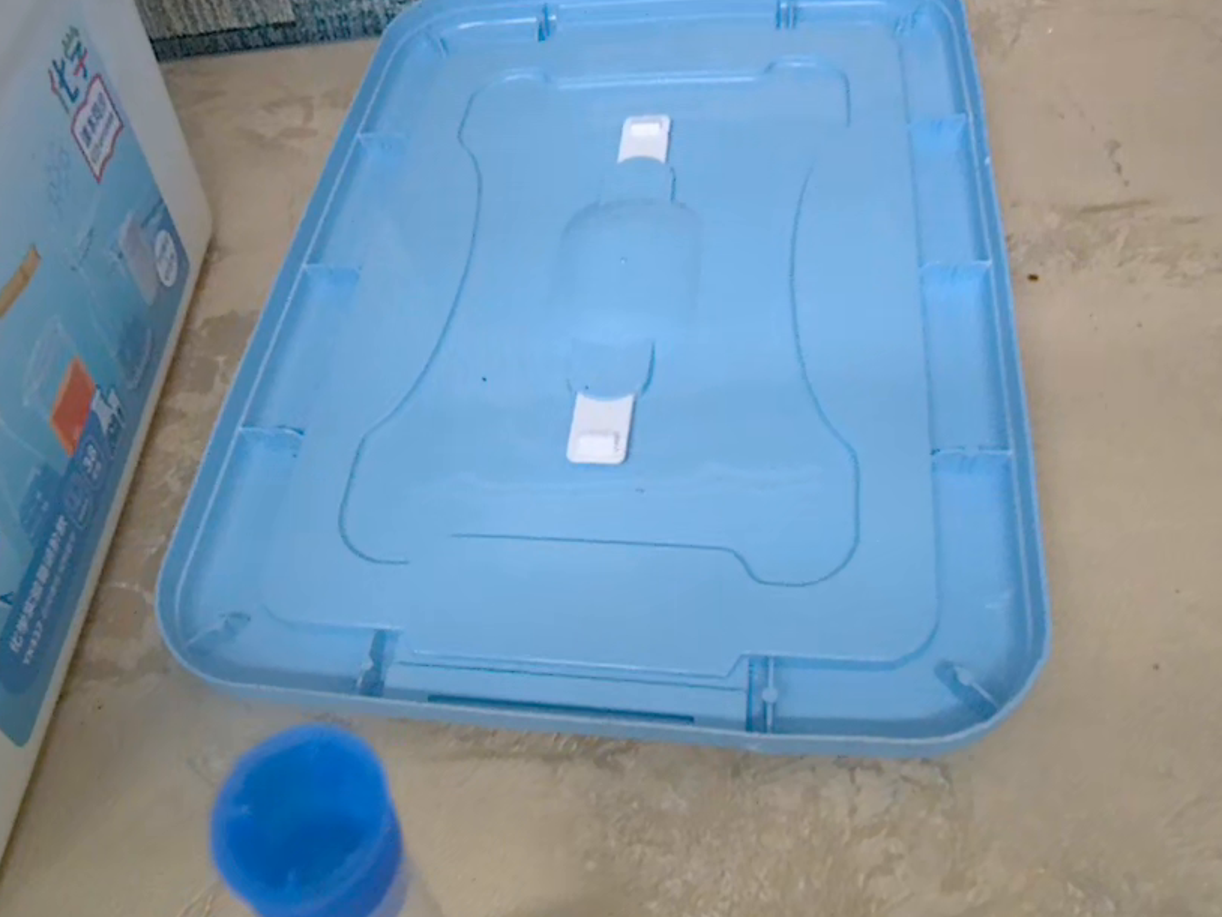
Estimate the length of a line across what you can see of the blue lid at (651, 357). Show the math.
True size ≈ 25.3 cm
Endpoints: (245, 357), (1015, 357)
Size in pixels = 1015 - 245 = 770 px
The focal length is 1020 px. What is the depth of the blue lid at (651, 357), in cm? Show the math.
Depth = focal length * true size / size in pixels = 1020 * 25.3 / 770 = 33.5 cm
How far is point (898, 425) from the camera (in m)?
0.31
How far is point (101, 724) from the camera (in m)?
0.29
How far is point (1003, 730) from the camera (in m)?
0.26
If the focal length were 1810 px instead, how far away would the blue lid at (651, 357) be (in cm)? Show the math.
Depth = focal length * true size / size in pixels = 1810 * 25.3 / 770 = 59.5 cm
